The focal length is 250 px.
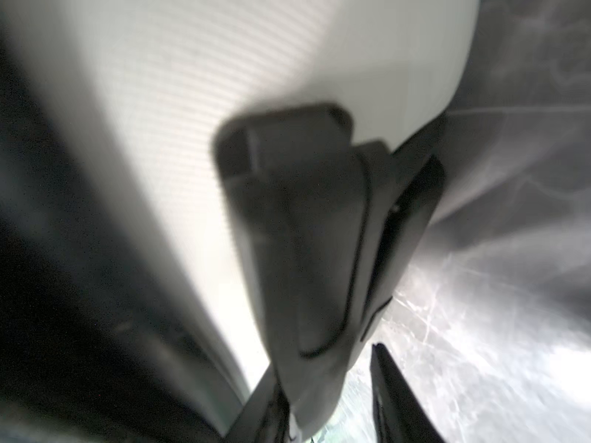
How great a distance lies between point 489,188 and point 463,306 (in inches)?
1.90

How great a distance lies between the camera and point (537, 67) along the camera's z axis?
52 millimetres

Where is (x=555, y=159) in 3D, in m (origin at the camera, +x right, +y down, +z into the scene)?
(0.065, -0.015, 0.053)

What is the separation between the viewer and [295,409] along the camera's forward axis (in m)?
0.08

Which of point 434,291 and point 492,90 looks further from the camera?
point 434,291

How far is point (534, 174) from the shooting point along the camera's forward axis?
58mm

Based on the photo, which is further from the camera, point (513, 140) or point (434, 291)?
point (434, 291)

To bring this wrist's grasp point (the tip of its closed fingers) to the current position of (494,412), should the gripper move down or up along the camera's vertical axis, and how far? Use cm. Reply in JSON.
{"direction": "down", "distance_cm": 2.6}

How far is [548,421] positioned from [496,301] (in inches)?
1.56

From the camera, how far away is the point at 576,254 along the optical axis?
55 millimetres

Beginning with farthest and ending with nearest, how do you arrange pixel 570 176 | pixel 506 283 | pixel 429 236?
pixel 429 236
pixel 506 283
pixel 570 176

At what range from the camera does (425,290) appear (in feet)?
0.36

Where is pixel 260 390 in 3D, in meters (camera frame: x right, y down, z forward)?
(-0.009, 0.044, 0.071)

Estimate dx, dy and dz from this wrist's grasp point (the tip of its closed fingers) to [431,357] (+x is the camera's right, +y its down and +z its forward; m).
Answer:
(0.058, 0.018, 0.025)

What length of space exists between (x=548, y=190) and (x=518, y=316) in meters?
0.04

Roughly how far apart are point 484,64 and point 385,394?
0.09 meters

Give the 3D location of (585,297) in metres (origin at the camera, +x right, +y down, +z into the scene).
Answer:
(0.076, 0.019, 0.055)

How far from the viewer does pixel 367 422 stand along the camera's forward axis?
230 millimetres

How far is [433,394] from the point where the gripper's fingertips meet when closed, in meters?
0.08

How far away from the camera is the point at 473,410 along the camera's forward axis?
10.4cm

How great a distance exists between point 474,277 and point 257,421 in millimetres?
82

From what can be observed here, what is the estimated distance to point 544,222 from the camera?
0.06 m

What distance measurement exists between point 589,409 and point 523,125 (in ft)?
0.26

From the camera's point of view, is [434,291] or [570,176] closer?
[570,176]

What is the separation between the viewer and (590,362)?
58mm

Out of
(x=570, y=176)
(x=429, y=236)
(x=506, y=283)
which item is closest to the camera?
(x=570, y=176)

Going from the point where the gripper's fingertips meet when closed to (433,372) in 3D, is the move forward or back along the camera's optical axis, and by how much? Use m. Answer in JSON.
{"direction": "forward", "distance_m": 0.028}
